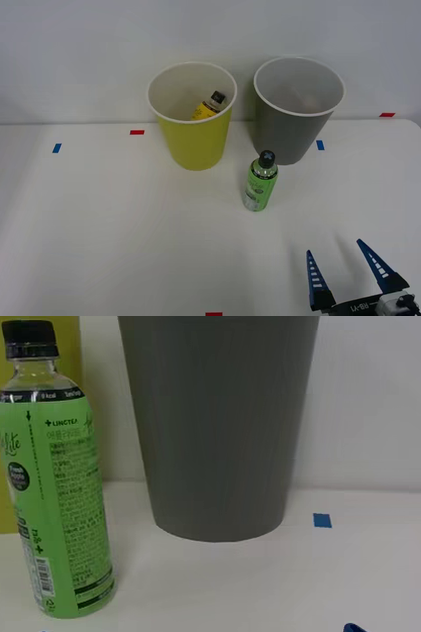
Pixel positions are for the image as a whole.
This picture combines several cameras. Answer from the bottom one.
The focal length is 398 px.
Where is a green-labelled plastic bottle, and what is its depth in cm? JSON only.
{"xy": [55, 489], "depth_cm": 26.0}
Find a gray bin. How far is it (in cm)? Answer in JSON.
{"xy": [219, 409], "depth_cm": 35.0}
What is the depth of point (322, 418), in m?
0.519
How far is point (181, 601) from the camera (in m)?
0.324
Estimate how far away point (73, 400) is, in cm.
25.1
